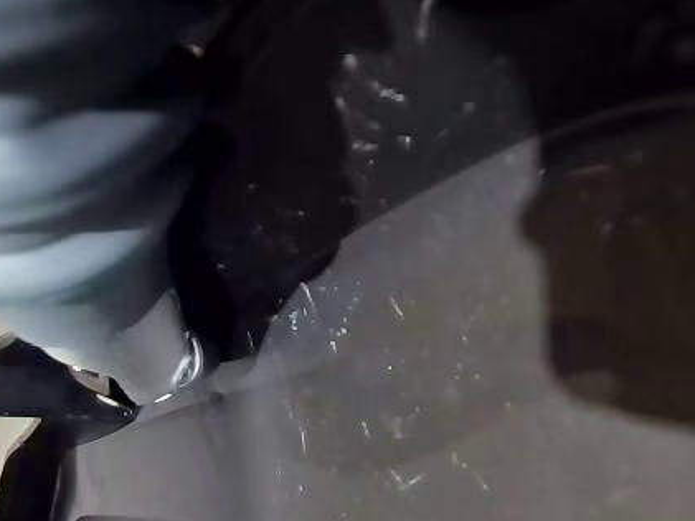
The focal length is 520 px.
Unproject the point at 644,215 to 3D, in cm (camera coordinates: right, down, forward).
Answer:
(5.1, -0.8, 9.6)

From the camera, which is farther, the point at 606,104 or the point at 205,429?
the point at 205,429

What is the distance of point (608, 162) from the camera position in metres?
0.10

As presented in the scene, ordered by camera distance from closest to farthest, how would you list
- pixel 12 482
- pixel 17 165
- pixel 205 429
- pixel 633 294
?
pixel 17 165, pixel 633 294, pixel 205 429, pixel 12 482

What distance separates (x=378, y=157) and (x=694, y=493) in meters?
0.08

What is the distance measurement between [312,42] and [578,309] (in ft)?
0.23

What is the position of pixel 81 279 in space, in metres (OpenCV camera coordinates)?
(-0.045, 0.003, 0.084)

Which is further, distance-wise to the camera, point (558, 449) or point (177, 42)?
point (558, 449)

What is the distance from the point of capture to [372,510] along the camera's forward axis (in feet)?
0.38

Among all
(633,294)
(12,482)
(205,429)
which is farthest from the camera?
(12,482)

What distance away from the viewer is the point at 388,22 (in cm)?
9.5

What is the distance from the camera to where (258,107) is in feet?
0.34

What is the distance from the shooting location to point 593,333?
0.10 meters

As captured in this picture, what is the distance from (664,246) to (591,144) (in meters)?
0.02

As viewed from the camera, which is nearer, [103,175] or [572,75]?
[103,175]

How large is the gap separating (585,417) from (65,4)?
0.10 m

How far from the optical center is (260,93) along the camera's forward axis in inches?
4.03

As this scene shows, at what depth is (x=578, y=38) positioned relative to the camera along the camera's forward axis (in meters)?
0.09

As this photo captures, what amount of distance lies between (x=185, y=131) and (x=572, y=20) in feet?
0.22

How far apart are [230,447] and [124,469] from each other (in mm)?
67

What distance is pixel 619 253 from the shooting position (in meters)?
0.10

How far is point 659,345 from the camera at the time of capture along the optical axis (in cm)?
9.3

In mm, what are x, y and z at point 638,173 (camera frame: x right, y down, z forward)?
(50, -15, 97)
